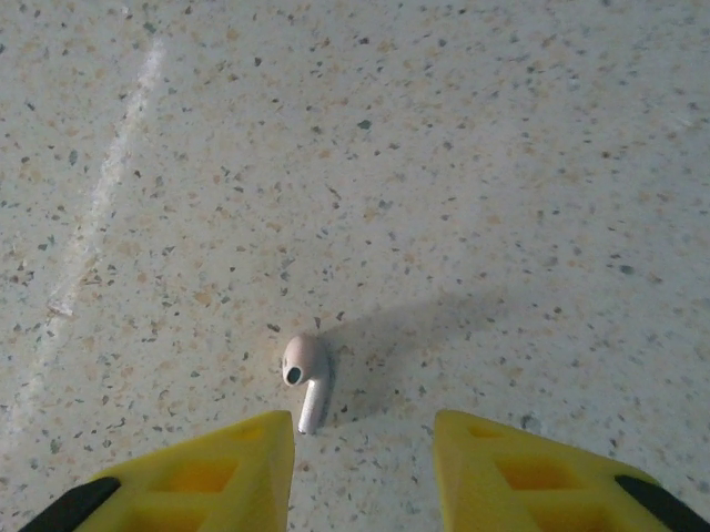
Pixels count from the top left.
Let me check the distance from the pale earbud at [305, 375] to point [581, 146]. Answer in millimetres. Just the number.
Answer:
122
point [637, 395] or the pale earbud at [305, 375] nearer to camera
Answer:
pale earbud at [305, 375]
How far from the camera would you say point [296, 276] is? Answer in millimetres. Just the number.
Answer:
142
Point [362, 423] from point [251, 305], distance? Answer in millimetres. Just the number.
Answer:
54
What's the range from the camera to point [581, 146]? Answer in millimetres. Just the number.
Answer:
151
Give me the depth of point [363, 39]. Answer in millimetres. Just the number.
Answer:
143
